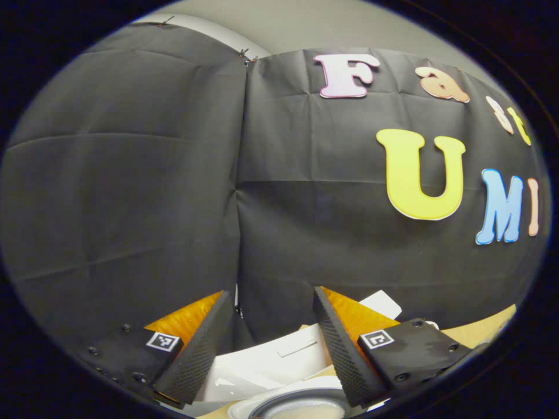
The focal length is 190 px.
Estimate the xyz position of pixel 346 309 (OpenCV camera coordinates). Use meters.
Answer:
(0.047, 0.078, 0.105)

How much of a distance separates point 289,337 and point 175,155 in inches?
24.28

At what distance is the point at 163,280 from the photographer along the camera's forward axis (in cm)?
48.3

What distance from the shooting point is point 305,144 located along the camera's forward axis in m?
0.626

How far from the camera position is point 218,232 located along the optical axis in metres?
0.678

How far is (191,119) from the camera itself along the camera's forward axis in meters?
0.542

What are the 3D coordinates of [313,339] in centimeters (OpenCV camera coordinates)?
(2.8, 11.2, 10.7)

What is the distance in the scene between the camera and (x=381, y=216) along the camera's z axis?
1.711 feet

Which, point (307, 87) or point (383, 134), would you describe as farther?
point (307, 87)

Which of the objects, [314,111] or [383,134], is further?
[314,111]

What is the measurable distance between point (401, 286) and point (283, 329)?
0.542 metres

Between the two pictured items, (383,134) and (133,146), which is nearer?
(133,146)

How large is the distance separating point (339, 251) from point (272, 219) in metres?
0.274

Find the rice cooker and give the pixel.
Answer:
(297, 404)

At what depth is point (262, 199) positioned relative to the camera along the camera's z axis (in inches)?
27.59

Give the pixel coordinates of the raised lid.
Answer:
(274,364)

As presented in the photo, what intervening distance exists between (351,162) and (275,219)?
0.350 meters

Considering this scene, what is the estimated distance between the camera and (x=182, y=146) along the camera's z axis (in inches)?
20.94

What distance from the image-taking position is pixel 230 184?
72.7cm
